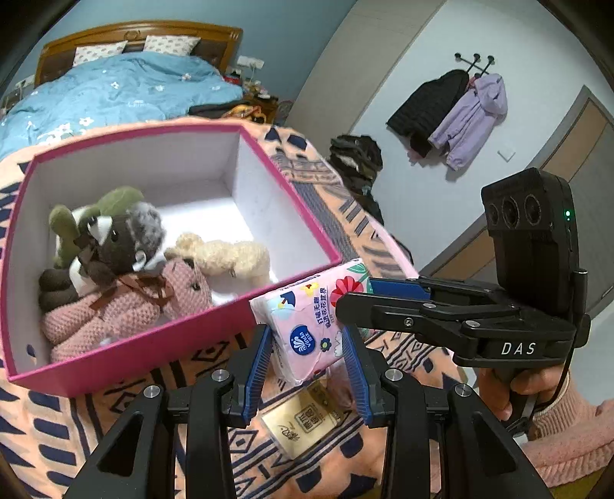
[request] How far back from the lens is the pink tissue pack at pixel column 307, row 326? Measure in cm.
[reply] That's 12.0 centimetres.
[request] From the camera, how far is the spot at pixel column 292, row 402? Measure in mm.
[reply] I'd estimate 199 millimetres.
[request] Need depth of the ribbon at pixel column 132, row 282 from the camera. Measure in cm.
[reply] I'd estimate 15.4 centimetres.
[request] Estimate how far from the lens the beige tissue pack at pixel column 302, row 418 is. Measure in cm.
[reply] The beige tissue pack at pixel column 302, row 418 sits about 19.3 centimetres away.
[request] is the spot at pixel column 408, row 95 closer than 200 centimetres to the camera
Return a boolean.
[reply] true
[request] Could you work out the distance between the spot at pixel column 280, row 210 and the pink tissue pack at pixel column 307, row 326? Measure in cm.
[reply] That's roughly 17.2 centimetres.
